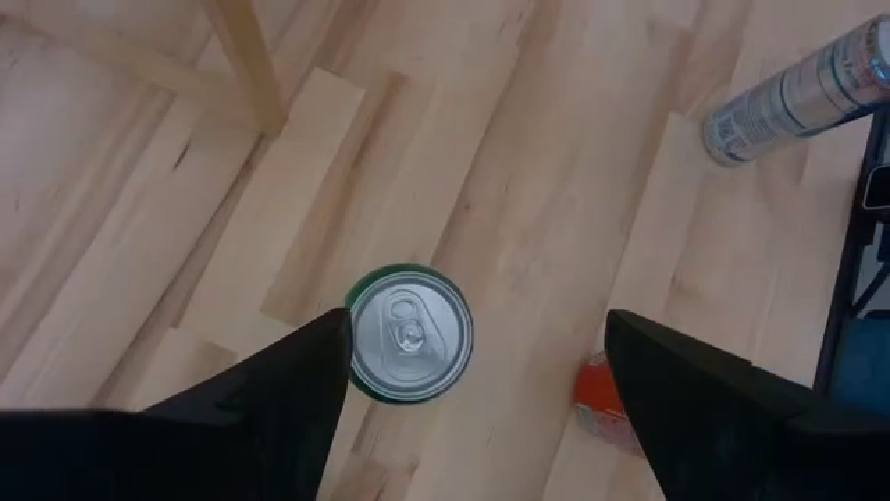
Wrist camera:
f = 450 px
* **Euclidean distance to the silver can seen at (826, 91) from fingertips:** 316 mm.
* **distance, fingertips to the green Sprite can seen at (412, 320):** 88 mm.
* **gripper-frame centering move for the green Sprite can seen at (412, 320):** Left 26 mm / down 37 mm.
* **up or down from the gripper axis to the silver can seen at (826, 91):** Up.
